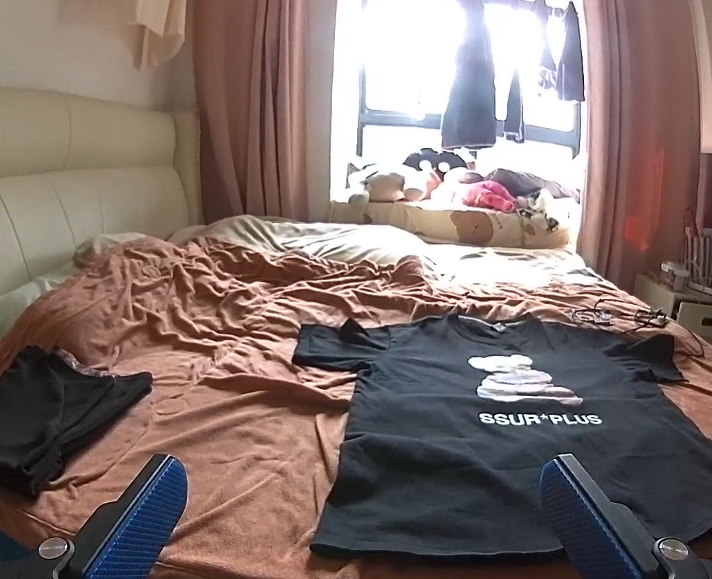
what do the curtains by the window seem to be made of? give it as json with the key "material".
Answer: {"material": "fabric"}
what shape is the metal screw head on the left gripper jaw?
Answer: round
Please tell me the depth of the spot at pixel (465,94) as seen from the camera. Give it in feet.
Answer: 6.8 feet
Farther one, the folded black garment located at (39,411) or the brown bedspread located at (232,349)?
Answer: The brown bedspread
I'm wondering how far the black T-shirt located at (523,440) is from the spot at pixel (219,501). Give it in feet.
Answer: 1.3 feet
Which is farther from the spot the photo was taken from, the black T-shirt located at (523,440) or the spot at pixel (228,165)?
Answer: The spot at pixel (228,165)
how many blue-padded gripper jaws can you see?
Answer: there are two of them.
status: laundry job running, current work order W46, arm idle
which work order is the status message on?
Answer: W46
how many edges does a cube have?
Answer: twelve edges
